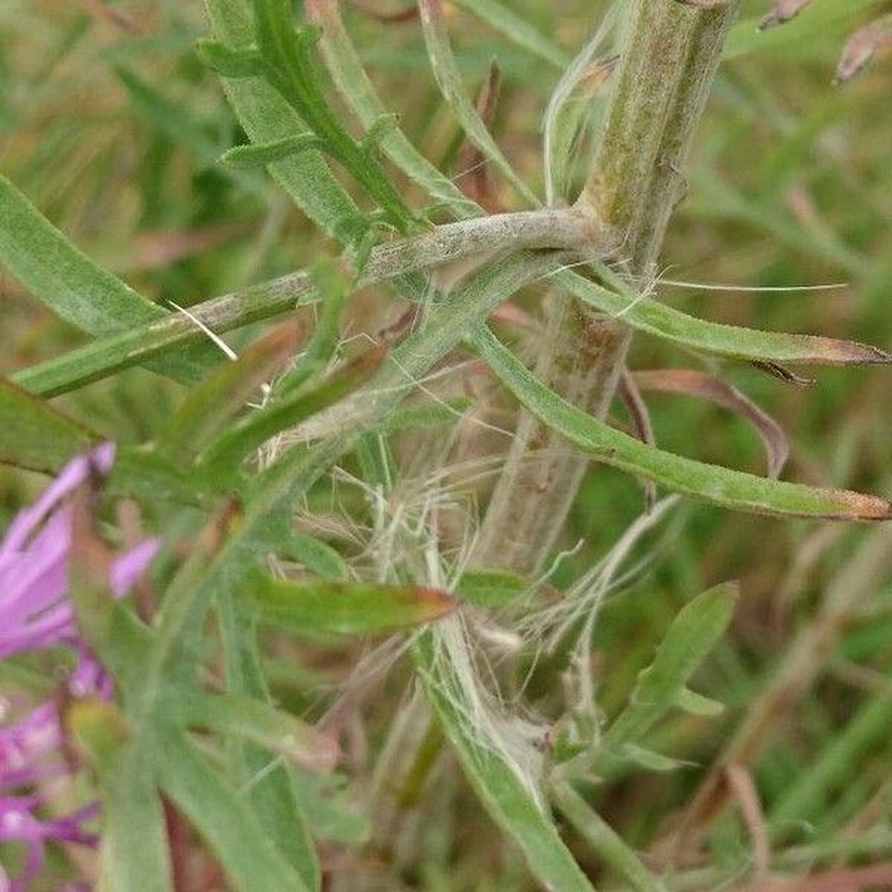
Question: gripper aperture needed for the hairy green stem seen at (304, 295), in inches? Number only.
Answer: 0.1

Question: Based on this photo, what's the distance between the hairy green stem seen at (304, 295) and the narrow green leaf seen at (321, 457), in inches? Number only.
Answer: 0.7

